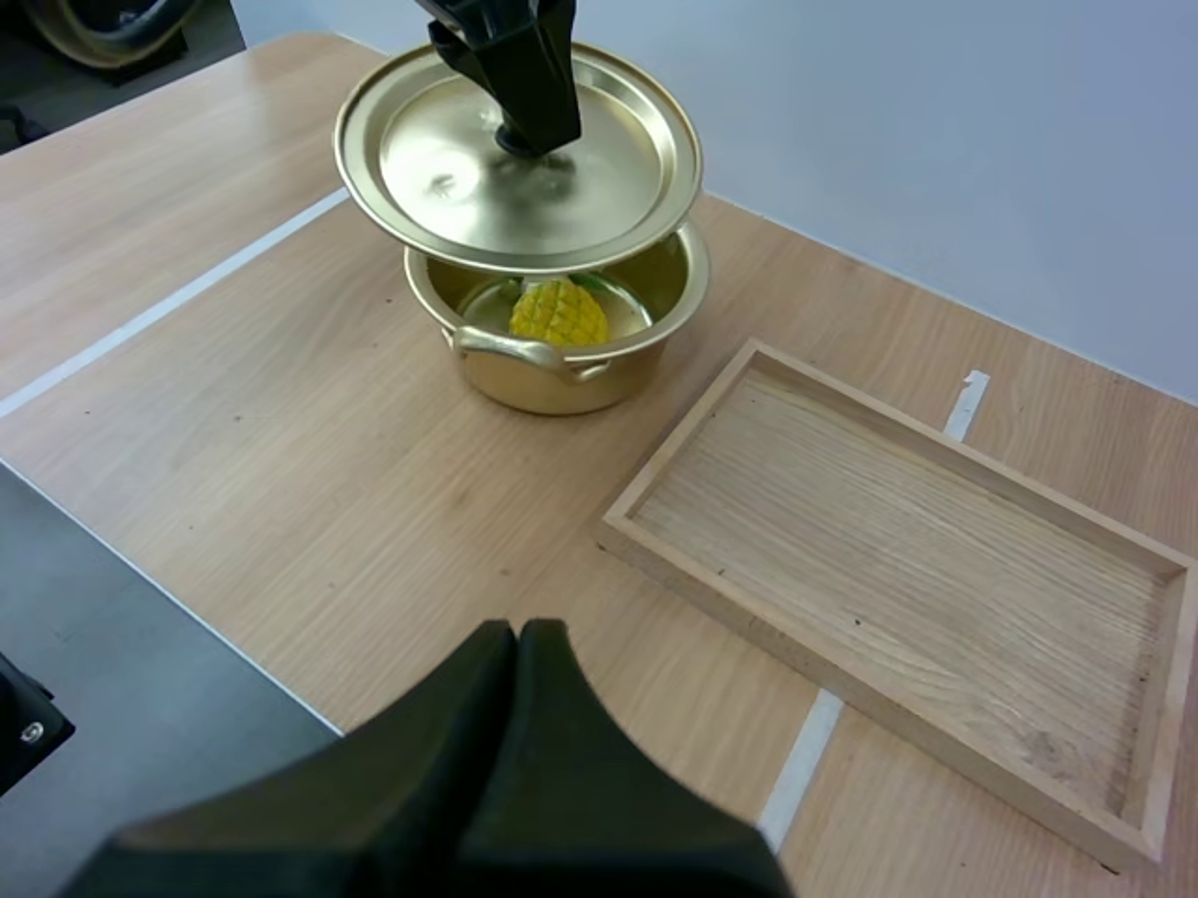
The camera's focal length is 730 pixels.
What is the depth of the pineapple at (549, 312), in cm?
39.7
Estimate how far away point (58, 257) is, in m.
0.467
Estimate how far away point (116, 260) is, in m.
0.469
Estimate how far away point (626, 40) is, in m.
0.513
